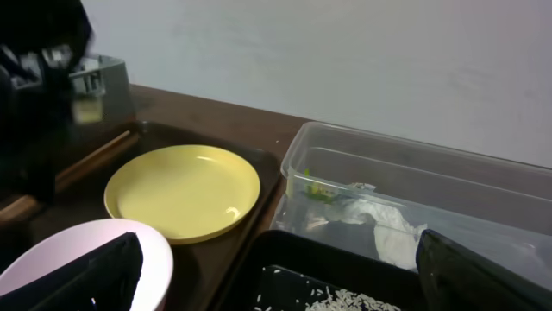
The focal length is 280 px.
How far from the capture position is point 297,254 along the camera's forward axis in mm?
272

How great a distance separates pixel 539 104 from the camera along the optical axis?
48.8 centimetres

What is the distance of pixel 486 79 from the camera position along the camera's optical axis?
0.495 m

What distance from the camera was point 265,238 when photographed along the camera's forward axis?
0.272 metres

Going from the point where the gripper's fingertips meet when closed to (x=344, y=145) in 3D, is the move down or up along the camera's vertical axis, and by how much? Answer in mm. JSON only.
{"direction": "up", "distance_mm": 46}

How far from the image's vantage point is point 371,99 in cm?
56.7

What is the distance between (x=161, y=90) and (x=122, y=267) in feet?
2.232

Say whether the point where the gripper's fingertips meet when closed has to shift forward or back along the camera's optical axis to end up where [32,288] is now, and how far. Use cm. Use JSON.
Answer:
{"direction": "back", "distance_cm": 3.2}

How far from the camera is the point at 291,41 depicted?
0.561m

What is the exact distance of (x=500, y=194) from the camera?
32.4 centimetres

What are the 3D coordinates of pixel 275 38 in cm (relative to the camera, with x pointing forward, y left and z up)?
(56.7, -0.4, 23.5)

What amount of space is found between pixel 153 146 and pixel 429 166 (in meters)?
0.401

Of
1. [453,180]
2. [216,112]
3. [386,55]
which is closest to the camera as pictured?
[453,180]

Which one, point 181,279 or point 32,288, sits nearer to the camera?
point 32,288

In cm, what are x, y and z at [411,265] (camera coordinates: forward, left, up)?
(26.8, -13.4, -10.7)

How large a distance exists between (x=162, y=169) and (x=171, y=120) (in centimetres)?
18.5

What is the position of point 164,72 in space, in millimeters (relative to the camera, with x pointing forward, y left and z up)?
(674, 264, 196)

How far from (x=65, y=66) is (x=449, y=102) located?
594 millimetres

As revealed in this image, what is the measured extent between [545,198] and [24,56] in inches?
21.03

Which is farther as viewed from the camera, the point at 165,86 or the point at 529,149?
the point at 165,86

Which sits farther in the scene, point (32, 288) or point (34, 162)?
point (34, 162)

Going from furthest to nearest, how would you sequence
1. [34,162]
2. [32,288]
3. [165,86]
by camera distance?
1. [165,86]
2. [34,162]
3. [32,288]

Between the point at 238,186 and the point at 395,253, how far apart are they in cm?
20.6

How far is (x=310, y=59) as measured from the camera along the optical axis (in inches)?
22.27

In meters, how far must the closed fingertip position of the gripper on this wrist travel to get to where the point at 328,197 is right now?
0.160

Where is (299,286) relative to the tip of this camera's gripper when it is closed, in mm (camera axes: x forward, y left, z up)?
(170, -25, -91)

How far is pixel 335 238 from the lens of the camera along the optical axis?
26.6 centimetres
